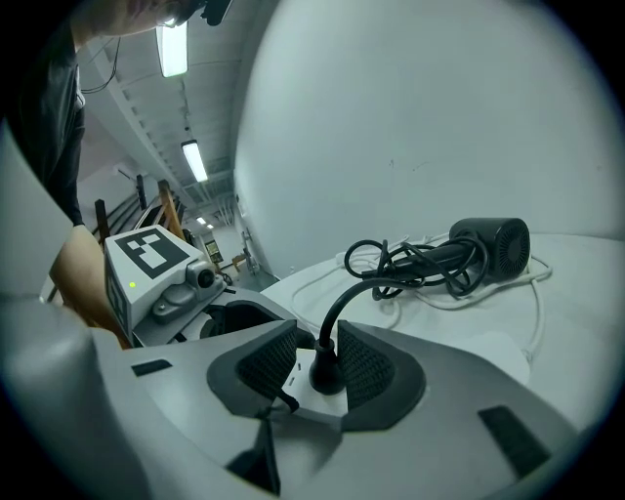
Depth to the surface at <254, 152>, please. 46.2 in
How far away does the surface at <222, 179> sit from the point where this was shot? 104.9 in
For this image, determine the depth of the surface at <430, 207>. 12.4 in
Based on this photo, what's the distance between the surface at <434, 162> and the surface at <309, 169>? 21.2 in
